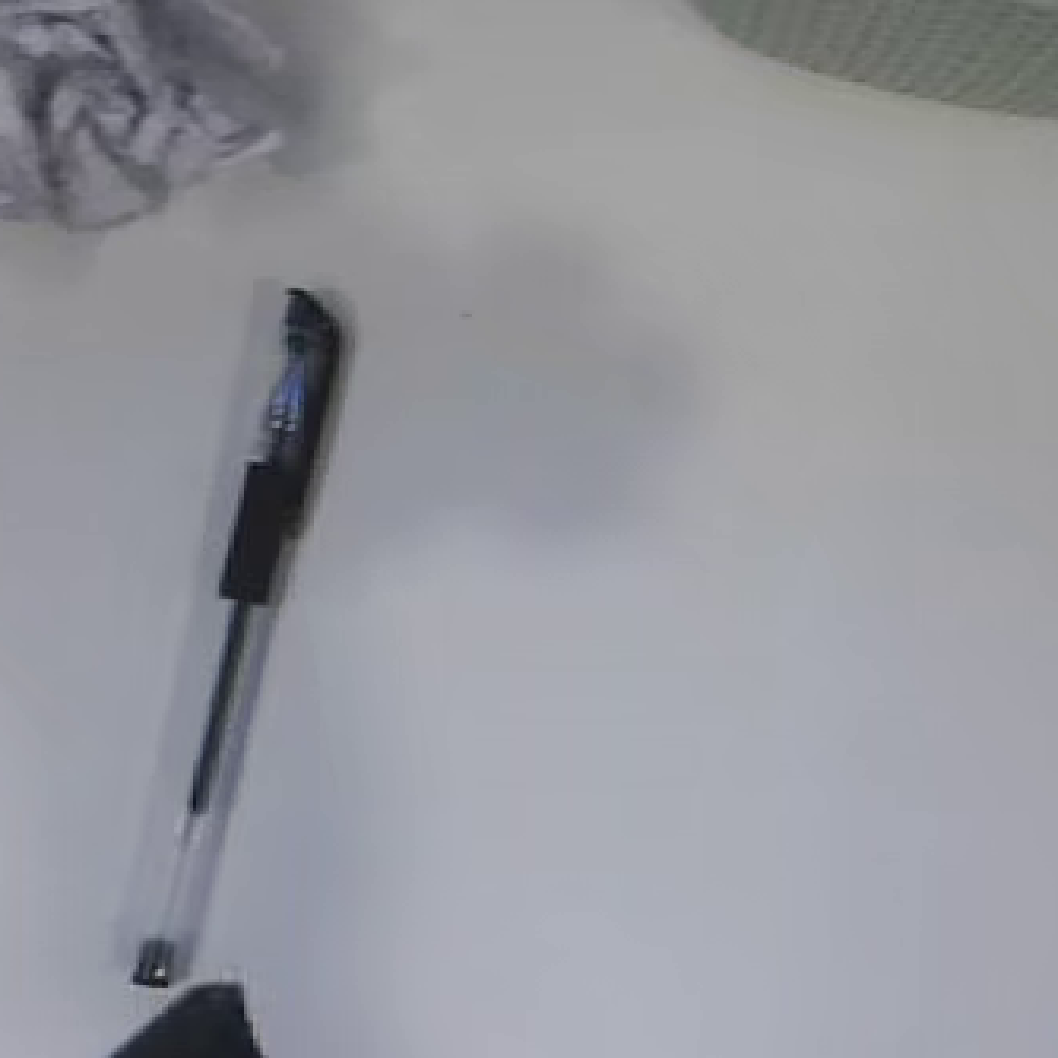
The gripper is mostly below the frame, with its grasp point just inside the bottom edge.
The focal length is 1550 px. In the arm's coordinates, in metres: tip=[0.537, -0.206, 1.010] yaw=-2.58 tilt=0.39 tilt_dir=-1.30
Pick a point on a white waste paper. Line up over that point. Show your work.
White waste paper: at (74, 112)
Spot straight below the gripper: (529, 760)
Offset right in the image ≈ -0.087 m
Offset up in the image ≈ 0.129 m
Image right, in the arm's axes = (cos(yaw), sin(yaw)) = (cos(-2.58), sin(-2.58)) = (-0.846, -0.533)
Image up, in the arm's axes = (-sin(yaw), cos(yaw)) = (0.533, -0.846)
Move = offset right × image right + offset up × image up = -0.087 × (-0.846, -0.533) + 0.129 × (0.533, -0.846) = (0.142, -0.063) m
Target = tip + move = (0.537, -0.206) + (0.142, -0.063) = (0.679, -0.269) m
Length of the move = √(0.142² + (-0.063)²) = 0.155 m
Lined up to begin with (within 0.02 m)? 0.155 ≥ 0.02, so no
